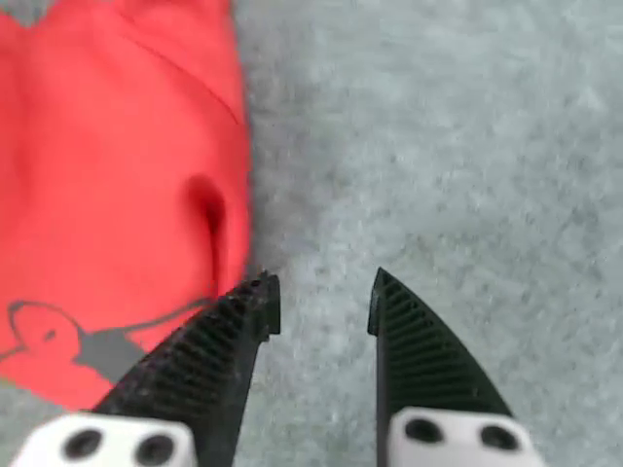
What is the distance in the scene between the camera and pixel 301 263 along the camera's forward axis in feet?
0.71

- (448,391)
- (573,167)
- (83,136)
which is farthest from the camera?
(573,167)

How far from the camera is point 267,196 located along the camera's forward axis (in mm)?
206

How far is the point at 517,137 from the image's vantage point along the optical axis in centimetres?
21.3

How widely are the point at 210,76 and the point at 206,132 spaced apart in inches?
0.94

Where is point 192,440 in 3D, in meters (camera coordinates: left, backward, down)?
(0.019, -0.076, 0.036)

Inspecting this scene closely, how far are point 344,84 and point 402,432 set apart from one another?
15.8cm

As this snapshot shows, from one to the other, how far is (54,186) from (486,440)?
0.575ft

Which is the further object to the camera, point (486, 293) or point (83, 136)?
point (486, 293)

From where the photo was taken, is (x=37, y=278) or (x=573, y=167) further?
(x=573, y=167)

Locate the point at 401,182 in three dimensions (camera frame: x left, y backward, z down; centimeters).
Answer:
(-4.6, -21.1, -2.2)

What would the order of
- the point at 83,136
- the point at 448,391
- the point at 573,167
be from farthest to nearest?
the point at 573,167 → the point at 83,136 → the point at 448,391

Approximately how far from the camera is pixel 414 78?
202 millimetres

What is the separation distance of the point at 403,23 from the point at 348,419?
0.649ft

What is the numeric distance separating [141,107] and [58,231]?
6.2 cm

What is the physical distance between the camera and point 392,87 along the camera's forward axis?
201 mm

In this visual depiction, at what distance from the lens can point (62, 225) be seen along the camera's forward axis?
180 millimetres

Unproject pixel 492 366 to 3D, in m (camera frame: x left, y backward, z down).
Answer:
(-0.100, -0.239, 0.075)

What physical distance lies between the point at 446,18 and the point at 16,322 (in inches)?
8.97

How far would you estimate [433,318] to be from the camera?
111 millimetres

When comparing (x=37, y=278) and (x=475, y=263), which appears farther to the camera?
(x=475, y=263)

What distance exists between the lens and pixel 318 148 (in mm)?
204

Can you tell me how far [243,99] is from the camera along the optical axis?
19.6 cm
